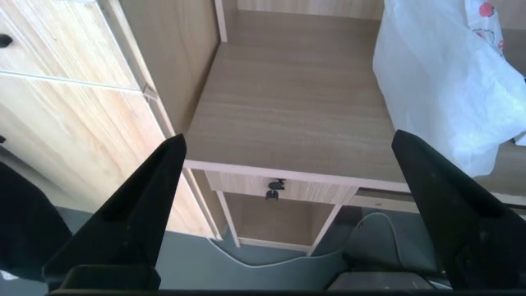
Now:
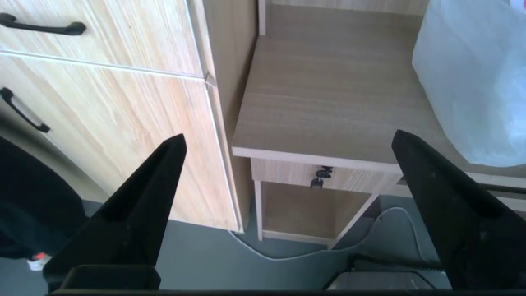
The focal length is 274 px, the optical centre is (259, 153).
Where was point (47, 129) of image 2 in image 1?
[2, 139]
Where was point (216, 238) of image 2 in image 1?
[194, 245]
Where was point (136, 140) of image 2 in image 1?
[92, 150]
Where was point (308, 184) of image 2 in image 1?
[265, 195]
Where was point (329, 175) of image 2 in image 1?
[282, 187]
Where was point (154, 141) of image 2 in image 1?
[110, 151]
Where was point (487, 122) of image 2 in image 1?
[435, 135]
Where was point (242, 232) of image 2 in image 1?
[220, 239]
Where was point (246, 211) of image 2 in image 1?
[221, 219]
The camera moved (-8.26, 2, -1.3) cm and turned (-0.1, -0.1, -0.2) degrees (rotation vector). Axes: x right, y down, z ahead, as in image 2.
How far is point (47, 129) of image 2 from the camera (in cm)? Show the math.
In image 1: (2, 139)
Lens distortion: small
Corrected for the turn = (2, 139) rotated by (0.1, 0.1, 0.2) degrees = (3, 138)
Parallax in x = 3 - 47 = -44 px
Pixels from centre = 3 - 259 = -256 px
Depth = (focal length * move right - pixels from centre * move ahead) / parallax = (274 * (-8.26) - (-256) * (-1.3)) / (-44) = (-2263.24 - 332.8) / (-44) = -2596.04 / (-44) = 59.0 cm
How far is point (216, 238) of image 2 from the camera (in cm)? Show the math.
In image 1: (194, 245)
Lens distortion: small
Corrected for the turn = (194, 245) rotated by (0.1, 0.1, 0.2) degrees = (194, 244)
Parallax in x = 194 - 216 = -22 px
Pixels from centre = 194 - 259 = -65 px
Depth = (focal length * move right - pixels from centre * move ahead) / parallax = (274 * (-8.26) - (-65) * (-1.3)) / (-22) = (-2263.24 - 84.5) / (-22) = -2347.74 / (-22) = 106.7 cm
